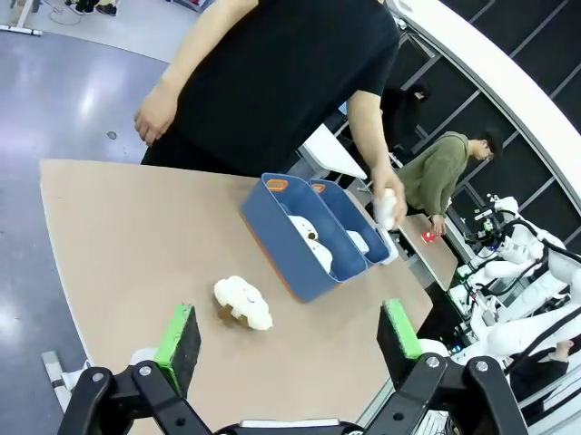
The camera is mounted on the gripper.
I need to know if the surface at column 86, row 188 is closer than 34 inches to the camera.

yes

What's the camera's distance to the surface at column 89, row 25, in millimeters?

~2336 millimeters

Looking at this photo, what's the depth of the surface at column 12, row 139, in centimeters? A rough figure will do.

~123 centimeters

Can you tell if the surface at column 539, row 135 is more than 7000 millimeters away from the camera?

no

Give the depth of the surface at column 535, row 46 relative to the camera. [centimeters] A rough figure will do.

~328 centimeters

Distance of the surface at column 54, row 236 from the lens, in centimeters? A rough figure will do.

~36 centimeters

